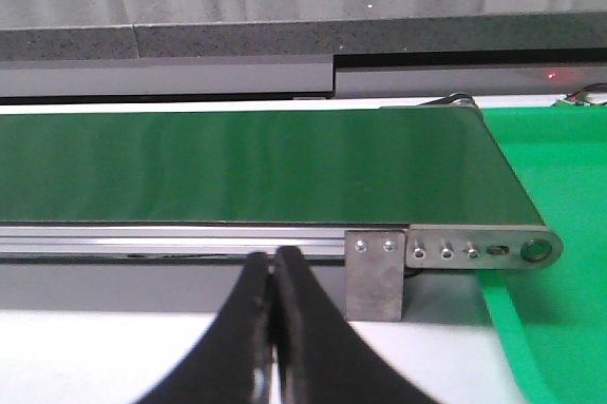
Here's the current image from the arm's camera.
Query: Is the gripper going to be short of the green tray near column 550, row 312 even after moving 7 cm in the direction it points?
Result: yes
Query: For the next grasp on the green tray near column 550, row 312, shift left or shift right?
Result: Right, I think.
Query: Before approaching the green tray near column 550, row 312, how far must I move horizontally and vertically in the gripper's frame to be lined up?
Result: You'd move 16.4 cm right and 13.2 cm down.
